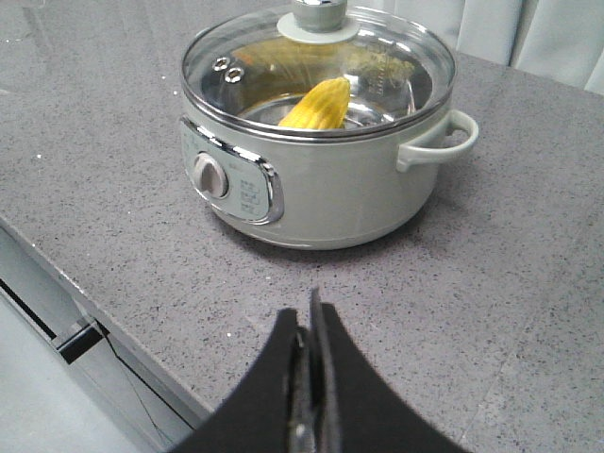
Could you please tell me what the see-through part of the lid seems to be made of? It seems to be made of clear glass.
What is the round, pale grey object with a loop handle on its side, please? A cooking pot
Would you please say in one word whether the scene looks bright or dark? Bright
Give the depth of the spot at x=106, y=29 relative to the camera. around 79.4 centimeters
Which is the far one, the spot at x=485, y=363 or the spot at x=310, y=356? the spot at x=485, y=363
Tell me how far into the scene the pot @ x=321, y=160 sits, measured from the camera. around 33.9 centimeters
